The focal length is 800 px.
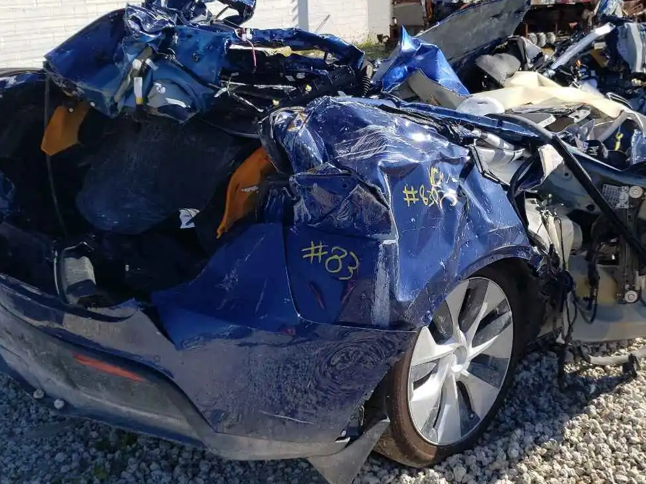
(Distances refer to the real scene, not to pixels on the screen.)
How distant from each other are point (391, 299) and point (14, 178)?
6.12 ft

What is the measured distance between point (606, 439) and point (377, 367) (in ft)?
4.07

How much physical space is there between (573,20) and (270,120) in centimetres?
1360

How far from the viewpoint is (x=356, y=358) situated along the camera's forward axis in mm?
2454

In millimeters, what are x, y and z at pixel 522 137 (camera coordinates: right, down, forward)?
(750, -394, 2981)

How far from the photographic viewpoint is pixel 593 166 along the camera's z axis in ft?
10.8

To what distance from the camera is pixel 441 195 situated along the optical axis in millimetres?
2587

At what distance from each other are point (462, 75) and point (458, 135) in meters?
1.71

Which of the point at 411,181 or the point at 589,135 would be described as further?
the point at 589,135

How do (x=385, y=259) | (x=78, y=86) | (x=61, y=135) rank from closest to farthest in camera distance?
(x=385, y=259) < (x=78, y=86) < (x=61, y=135)

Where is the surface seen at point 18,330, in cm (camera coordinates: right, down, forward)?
(-103, 30, 277)

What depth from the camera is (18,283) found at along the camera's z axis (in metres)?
2.80

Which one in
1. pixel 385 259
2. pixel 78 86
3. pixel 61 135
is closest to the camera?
pixel 385 259

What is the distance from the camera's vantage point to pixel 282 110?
2.56 meters

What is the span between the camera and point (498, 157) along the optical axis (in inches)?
114

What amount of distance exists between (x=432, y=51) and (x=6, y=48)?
1099 centimetres

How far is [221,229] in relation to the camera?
267 centimetres

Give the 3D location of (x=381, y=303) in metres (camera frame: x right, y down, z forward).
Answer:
(0.18, 0.19, 2.42)

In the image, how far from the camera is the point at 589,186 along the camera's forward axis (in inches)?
124

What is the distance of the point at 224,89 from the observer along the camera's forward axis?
286 cm

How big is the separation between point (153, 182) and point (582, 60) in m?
2.80

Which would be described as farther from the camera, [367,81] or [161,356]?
[367,81]

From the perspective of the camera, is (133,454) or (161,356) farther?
(133,454)
